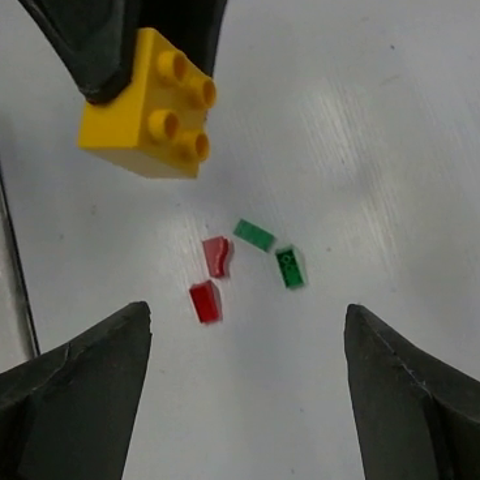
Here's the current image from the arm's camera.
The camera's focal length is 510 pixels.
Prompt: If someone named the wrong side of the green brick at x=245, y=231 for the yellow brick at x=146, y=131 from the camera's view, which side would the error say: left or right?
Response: right

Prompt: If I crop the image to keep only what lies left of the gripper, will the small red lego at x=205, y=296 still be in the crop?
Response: yes

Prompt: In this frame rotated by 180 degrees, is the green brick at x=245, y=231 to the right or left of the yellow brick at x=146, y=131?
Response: left

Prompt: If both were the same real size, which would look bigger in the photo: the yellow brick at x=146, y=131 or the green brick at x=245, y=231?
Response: the yellow brick

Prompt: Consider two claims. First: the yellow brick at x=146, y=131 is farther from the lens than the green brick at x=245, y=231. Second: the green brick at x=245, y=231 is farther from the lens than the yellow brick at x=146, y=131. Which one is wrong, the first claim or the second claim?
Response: the first claim

